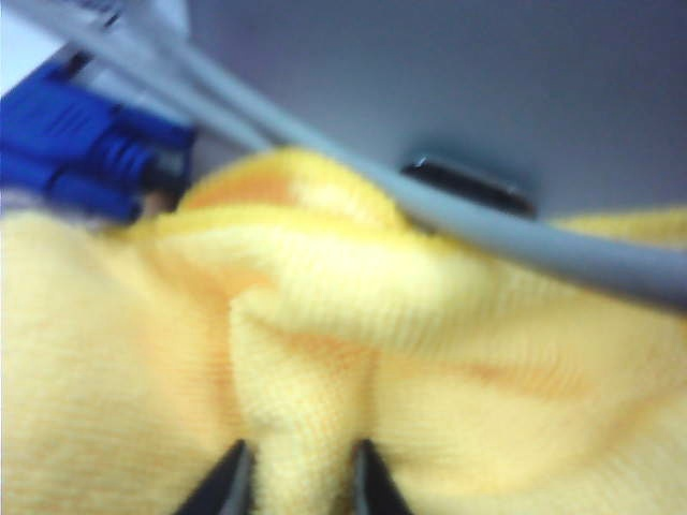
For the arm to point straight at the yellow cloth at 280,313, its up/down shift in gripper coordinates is 3 cm up.
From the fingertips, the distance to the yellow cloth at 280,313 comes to 3 cm.
